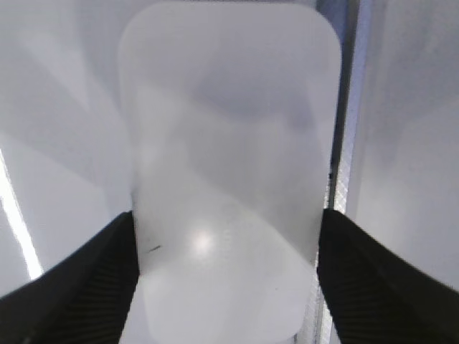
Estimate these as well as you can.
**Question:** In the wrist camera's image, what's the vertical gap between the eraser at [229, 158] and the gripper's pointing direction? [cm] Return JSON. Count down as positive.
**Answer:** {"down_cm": -3.1}

